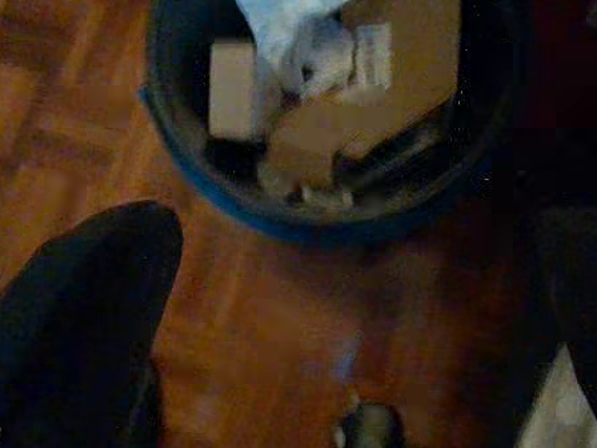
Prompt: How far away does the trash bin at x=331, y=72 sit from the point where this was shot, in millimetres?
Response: 551

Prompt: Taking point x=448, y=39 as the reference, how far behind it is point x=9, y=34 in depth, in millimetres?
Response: 324

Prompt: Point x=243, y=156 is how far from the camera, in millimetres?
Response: 529

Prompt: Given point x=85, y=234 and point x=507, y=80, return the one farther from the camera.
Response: point x=507, y=80

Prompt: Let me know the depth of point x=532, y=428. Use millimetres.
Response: 414

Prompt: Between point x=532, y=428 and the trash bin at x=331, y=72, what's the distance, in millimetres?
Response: 375

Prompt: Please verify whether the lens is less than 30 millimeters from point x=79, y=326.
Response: No

